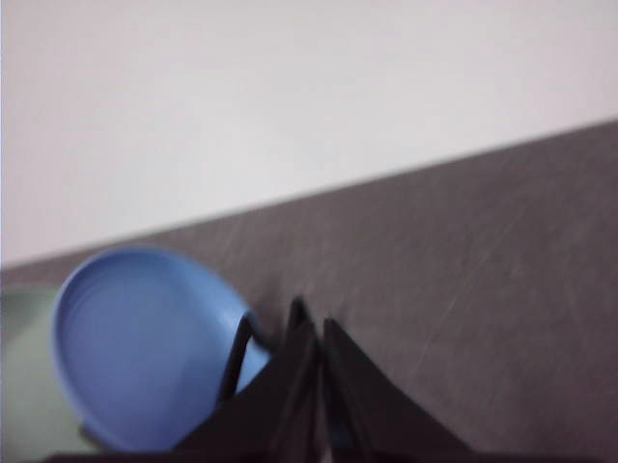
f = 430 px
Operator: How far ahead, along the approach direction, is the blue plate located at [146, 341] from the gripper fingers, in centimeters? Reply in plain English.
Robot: The forward distance from the fingertips along the gripper's axis to the blue plate located at [146, 341] is 20.2 centimeters.
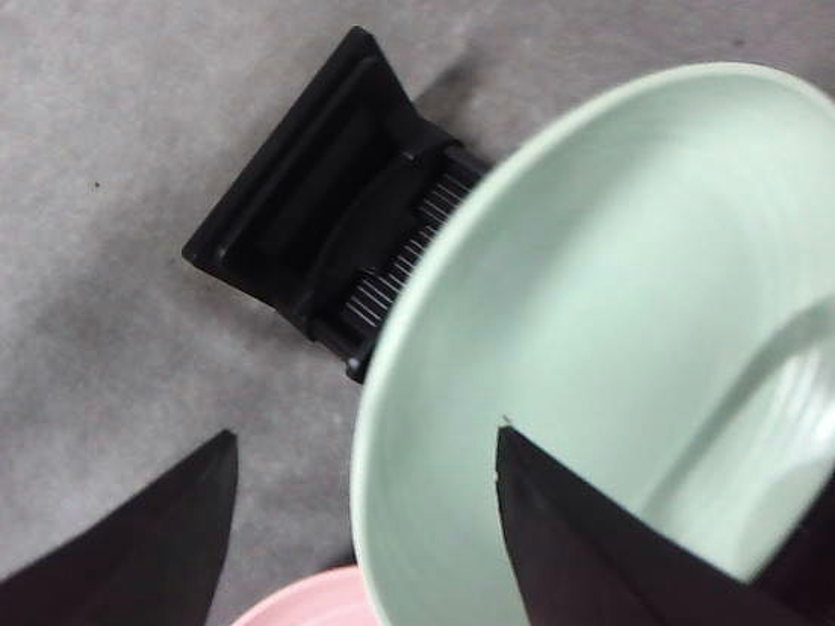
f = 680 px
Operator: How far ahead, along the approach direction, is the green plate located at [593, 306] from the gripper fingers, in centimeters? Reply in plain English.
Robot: The forward distance from the fingertips along the gripper's axis to the green plate located at [593, 306] is 8.7 centimeters.
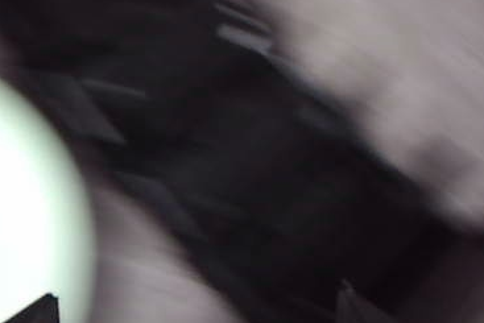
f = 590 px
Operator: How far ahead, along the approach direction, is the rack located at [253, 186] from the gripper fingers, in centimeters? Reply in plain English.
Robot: The forward distance from the fingertips along the gripper's axis to the rack located at [253, 186] is 16.5 centimeters.
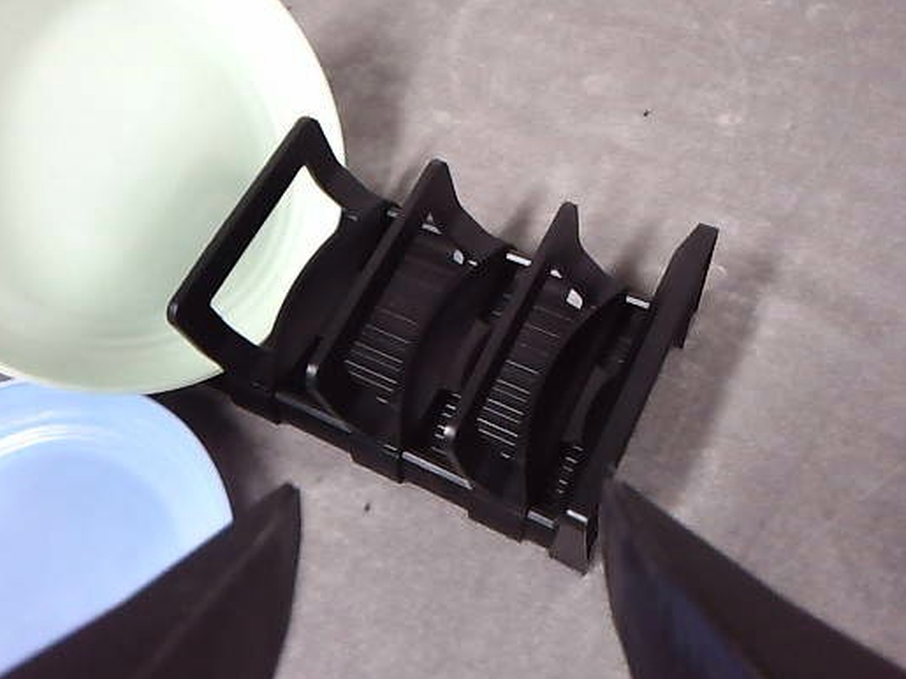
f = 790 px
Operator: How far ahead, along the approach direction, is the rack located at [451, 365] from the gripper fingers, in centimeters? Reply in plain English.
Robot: The forward distance from the fingertips along the gripper's axis to the rack located at [451, 365] is 20.7 centimeters.
